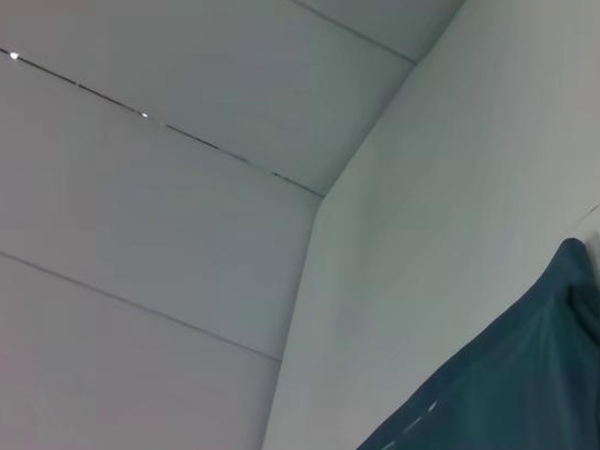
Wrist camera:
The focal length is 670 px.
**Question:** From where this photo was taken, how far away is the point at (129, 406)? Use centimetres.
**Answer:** ~99.3 centimetres.

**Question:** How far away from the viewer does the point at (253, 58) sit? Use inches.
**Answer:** ~44.1 inches.

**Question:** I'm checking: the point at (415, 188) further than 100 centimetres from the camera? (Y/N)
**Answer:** N.

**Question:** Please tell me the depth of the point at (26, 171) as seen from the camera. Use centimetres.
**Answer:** ~111.5 centimetres.

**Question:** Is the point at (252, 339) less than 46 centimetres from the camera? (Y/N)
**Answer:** N.

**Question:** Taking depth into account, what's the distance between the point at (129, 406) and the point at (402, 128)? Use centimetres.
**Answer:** ~57.4 centimetres.

